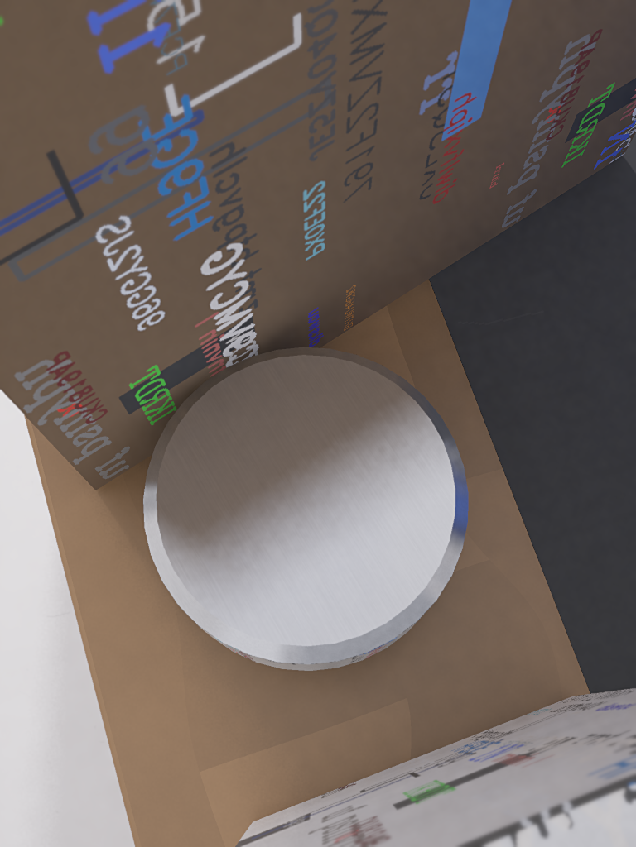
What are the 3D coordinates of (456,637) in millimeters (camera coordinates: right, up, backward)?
(39, -60, -256)

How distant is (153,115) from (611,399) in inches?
7.12

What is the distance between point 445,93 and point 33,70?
0.336 feet

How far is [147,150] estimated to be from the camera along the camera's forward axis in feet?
0.503

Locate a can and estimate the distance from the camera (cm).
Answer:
[305,507], 23.2 cm

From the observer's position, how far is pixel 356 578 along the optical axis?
22.6cm

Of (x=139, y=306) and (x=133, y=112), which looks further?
(x=139, y=306)

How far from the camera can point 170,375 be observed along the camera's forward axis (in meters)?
0.233

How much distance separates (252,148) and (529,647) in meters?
0.159

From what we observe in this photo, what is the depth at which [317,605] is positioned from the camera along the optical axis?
224 mm

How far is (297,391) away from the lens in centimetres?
24.2

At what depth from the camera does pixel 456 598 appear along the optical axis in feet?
0.852

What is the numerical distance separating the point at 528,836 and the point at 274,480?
0.146m

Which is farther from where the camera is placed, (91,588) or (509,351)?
(509,351)

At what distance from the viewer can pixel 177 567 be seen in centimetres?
22.7

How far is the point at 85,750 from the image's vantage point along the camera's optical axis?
2.900ft

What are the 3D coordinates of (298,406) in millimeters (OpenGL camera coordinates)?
(-5, 5, -241)

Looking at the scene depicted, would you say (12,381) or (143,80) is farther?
(12,381)
